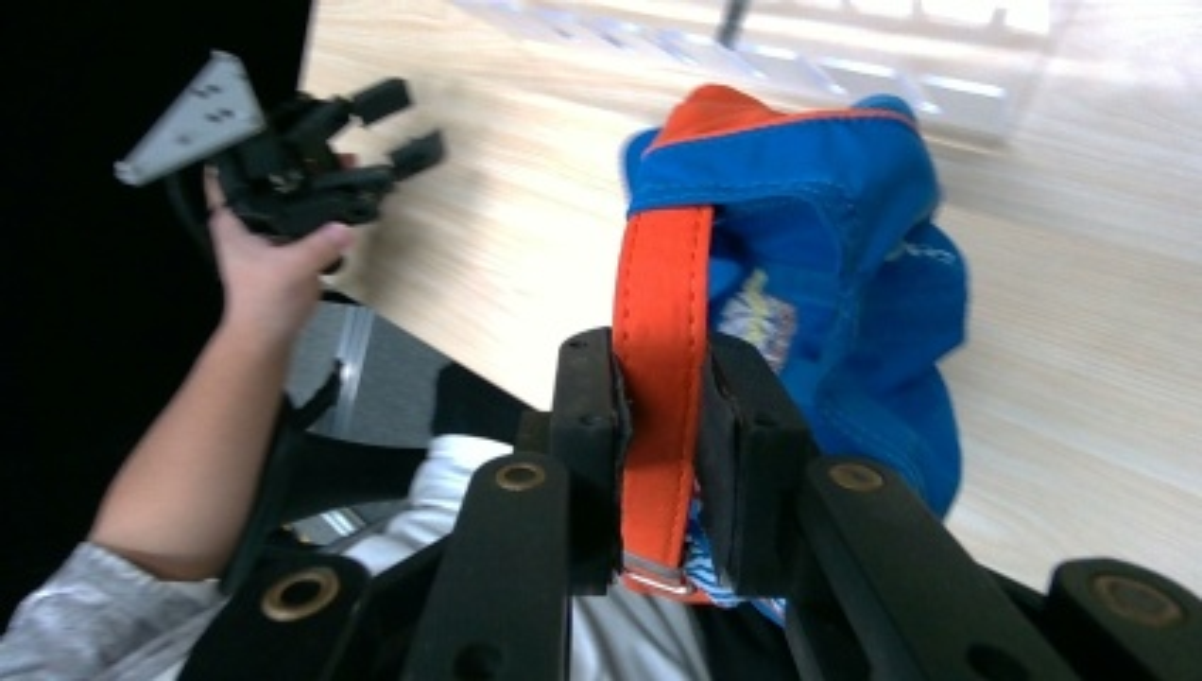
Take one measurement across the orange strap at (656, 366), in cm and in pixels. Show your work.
Actual size ≈ 7.4 cm
Opposite edges: (647, 587), (664, 210)
Size in the image = sqrt((664 - 647)^2 + (587 - 210)^2) = 377 px
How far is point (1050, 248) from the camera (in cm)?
25.2
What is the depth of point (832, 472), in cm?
7.2
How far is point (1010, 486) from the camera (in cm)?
26.5
